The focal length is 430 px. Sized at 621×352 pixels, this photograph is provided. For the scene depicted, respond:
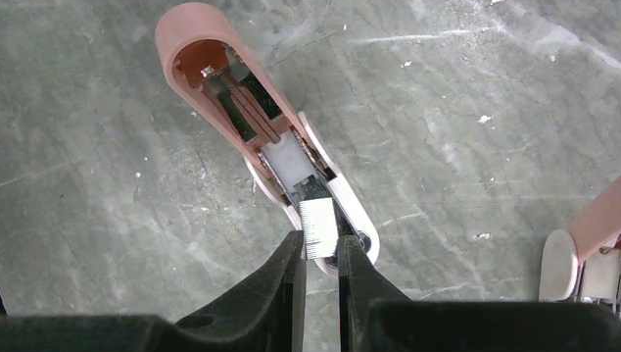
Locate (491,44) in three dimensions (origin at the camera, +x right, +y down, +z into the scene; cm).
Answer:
(7.3, -5.3, 16.7)

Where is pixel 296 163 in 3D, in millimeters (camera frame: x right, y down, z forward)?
(-5, -4, 154)

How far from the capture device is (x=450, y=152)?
6.64 inches

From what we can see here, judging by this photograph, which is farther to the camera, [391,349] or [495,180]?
[495,180]

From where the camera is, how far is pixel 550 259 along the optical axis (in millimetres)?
154

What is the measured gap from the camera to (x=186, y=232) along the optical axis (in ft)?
0.608

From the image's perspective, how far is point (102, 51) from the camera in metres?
0.192

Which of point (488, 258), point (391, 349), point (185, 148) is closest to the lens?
point (391, 349)

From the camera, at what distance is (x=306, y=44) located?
178 millimetres

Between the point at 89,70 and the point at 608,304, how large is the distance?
229 mm

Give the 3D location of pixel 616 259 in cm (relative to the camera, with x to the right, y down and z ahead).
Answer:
(10.7, 2.9, 13.9)

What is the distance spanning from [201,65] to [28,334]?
97mm

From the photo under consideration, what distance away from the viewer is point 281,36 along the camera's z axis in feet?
0.590

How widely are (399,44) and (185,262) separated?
5.03 inches

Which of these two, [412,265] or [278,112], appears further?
[412,265]

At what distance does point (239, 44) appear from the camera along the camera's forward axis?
0.117m

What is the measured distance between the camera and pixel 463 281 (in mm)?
167

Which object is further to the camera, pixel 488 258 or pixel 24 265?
pixel 24 265

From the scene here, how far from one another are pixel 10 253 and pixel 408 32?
0.653 feet

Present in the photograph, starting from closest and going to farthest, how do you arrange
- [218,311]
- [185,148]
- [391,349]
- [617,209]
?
[391,349]
[218,311]
[617,209]
[185,148]

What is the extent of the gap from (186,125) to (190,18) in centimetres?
7.9

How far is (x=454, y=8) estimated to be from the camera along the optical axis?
0.169 m

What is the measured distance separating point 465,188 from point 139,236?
0.458ft
